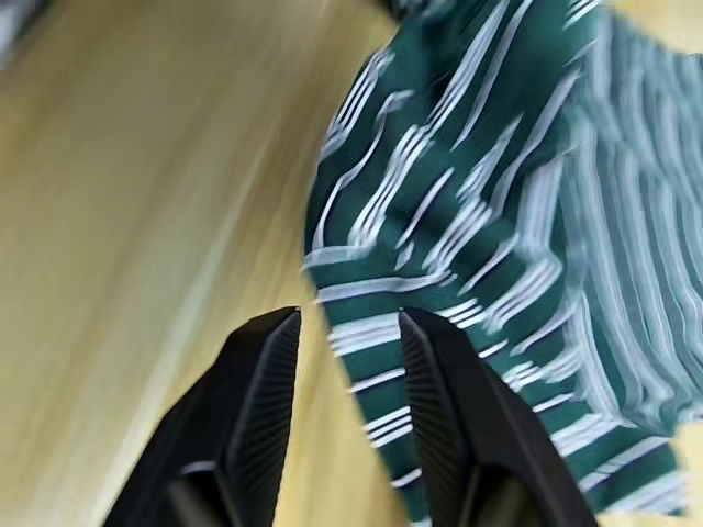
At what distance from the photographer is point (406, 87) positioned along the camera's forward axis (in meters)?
0.17

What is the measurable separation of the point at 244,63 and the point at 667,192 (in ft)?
0.92

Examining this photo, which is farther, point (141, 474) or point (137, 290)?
point (137, 290)

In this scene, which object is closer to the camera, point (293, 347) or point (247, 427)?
point (247, 427)

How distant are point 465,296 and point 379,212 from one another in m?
0.06

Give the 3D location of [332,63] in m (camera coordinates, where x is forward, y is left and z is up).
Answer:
(0.185, 0.010, 0.121)

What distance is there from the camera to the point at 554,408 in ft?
0.57

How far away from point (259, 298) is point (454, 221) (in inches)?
3.97

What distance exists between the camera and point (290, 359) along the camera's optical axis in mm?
81

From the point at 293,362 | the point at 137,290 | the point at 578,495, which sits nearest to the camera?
the point at 578,495

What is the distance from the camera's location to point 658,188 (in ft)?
0.73

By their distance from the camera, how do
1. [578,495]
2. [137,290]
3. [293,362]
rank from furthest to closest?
[137,290], [293,362], [578,495]

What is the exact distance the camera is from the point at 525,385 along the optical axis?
0.17 metres

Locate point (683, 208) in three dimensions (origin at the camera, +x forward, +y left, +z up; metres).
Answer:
(0.228, -0.230, 0.052)

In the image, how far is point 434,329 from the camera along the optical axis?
7.7cm

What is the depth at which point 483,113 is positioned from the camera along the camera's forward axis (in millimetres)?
181

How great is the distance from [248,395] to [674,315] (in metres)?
0.26

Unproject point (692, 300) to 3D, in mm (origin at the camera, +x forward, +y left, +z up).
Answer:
(207, -215, -11)

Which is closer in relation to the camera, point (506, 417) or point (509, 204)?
point (506, 417)

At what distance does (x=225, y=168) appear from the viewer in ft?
0.53

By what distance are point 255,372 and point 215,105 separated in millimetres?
154

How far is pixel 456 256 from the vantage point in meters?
0.17
